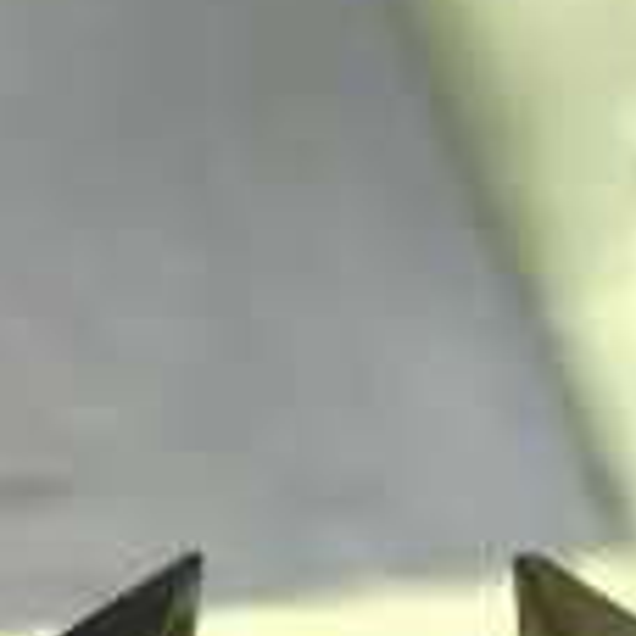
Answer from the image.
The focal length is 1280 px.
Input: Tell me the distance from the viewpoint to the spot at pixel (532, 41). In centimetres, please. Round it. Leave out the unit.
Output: 22
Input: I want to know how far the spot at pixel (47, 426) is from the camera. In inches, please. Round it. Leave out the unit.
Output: 13
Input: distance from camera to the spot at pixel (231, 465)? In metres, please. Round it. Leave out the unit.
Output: 0.30
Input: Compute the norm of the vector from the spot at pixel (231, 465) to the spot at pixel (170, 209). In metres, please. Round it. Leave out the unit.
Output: 0.06
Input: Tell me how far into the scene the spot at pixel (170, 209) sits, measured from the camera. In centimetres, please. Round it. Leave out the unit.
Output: 28
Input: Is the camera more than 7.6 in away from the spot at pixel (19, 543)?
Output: Yes.
